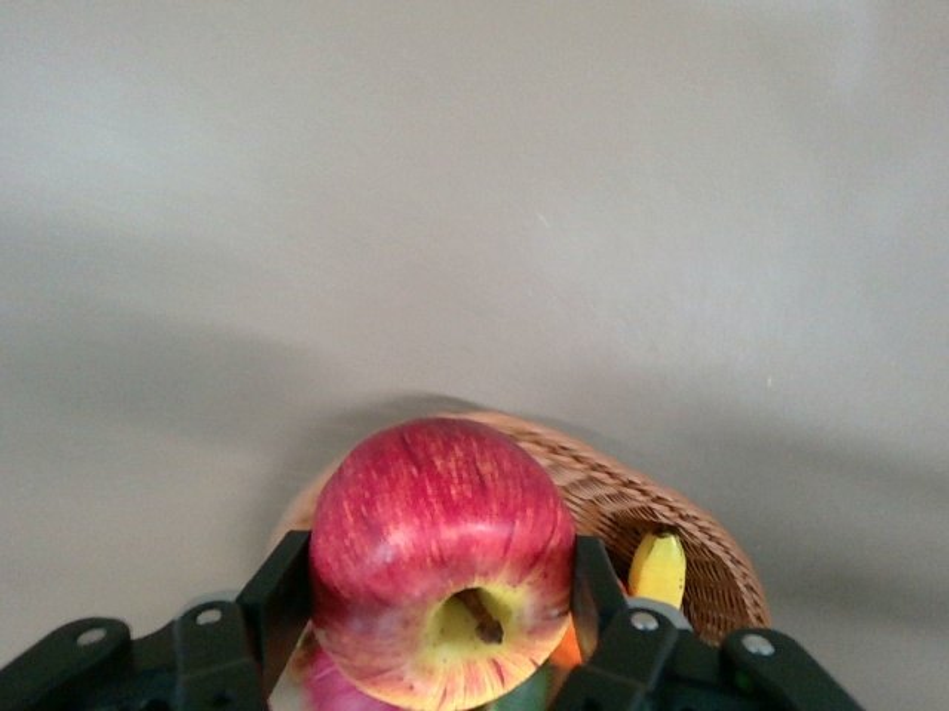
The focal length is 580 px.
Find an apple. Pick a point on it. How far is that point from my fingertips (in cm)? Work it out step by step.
Where the fingertips would meet: at (443, 579), depth ≈ 16.4 cm
Apple: at (442, 536), depth ≈ 12.5 cm
Ahead = object depth - fingertip depth = 12.5 - 16.4 = -3.9 cm
Right of the fingertips ≈ 0.2 cm
Down from the fingertips ≈ -2.4 cm
Distance = √(ahead² + right² + down²) = √((-3.9)² + 0.2² + (-2.4)²) = 4.6 cm
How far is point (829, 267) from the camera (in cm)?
42.2
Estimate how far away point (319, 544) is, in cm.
13.5
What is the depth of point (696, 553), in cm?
39.6
